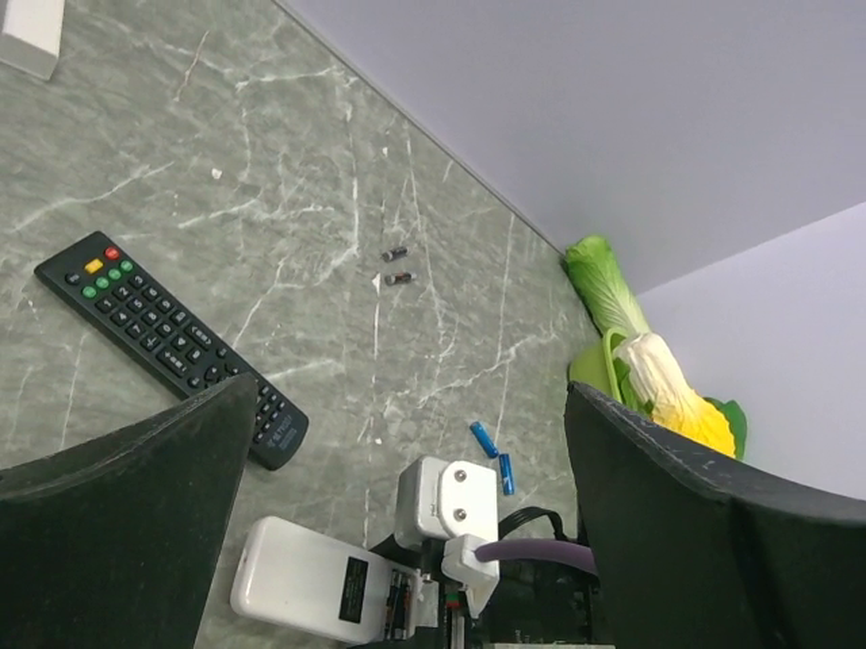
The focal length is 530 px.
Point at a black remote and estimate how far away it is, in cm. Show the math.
Location: (95, 276)
Edges: (153, 374), (199, 321)
Apparent size = √((199 - 153)² + (374 - 321)²) = 70 px
Real size ≈ 4.5 cm
Distance = focal length × real size / apparent size = 530 × 4.5 / 70 = 34.1 cm
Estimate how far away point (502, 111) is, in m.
0.731
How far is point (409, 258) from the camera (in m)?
0.588
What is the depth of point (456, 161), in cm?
77.2
